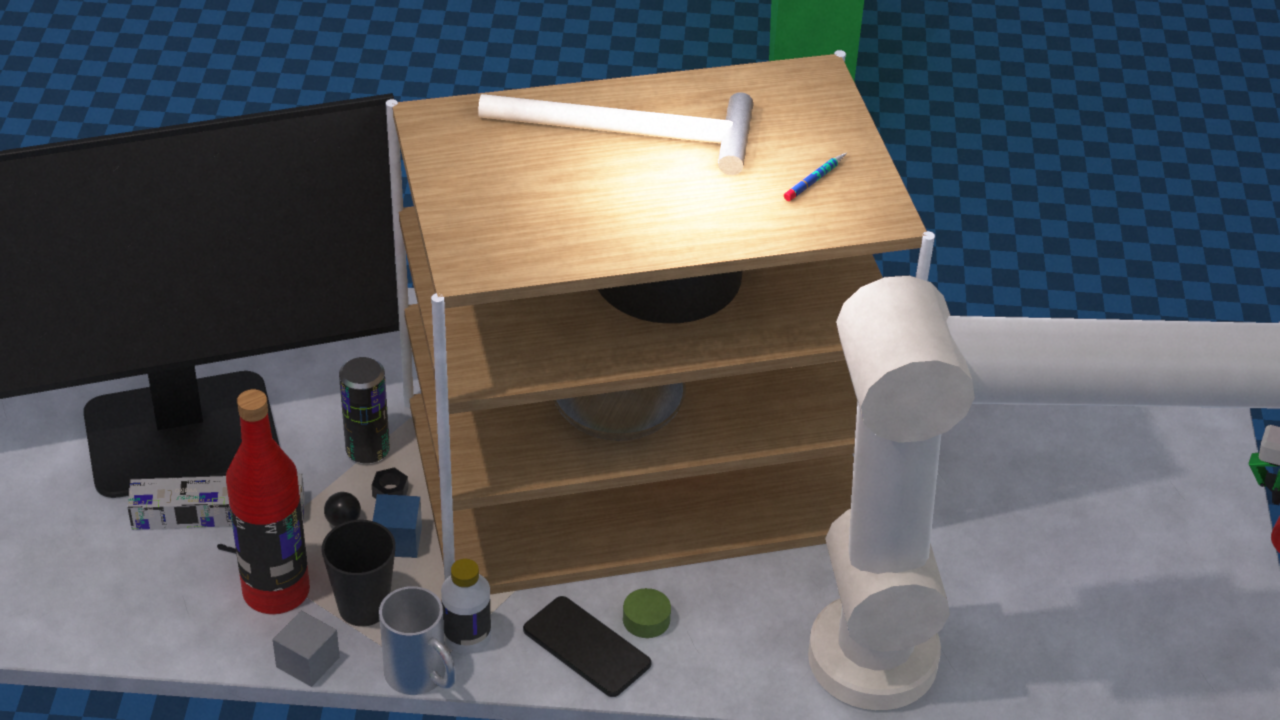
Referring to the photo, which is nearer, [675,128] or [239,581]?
[675,128]

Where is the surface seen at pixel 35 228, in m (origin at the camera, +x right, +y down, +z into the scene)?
(-0.654, -0.142, 2.382)

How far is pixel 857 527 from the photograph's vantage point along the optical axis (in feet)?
7.417

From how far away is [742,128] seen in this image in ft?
7.661

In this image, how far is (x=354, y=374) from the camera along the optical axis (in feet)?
8.368

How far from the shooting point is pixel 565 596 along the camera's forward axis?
2486 millimetres

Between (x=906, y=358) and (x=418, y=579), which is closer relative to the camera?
(x=906, y=358)

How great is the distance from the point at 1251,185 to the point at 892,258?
0.800 metres

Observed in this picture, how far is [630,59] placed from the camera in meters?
4.758

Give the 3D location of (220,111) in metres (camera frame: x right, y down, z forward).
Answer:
(-0.873, -0.517, 4.582)

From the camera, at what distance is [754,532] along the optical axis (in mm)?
2552

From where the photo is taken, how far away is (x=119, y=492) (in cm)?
257.5

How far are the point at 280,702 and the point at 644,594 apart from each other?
41.8 cm

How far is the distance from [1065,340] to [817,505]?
0.552 meters

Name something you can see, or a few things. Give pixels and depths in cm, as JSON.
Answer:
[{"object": "block", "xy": [401, 521], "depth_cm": 250.1}]

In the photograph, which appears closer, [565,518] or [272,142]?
[272,142]

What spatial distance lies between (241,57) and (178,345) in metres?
2.279

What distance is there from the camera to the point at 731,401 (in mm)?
2495
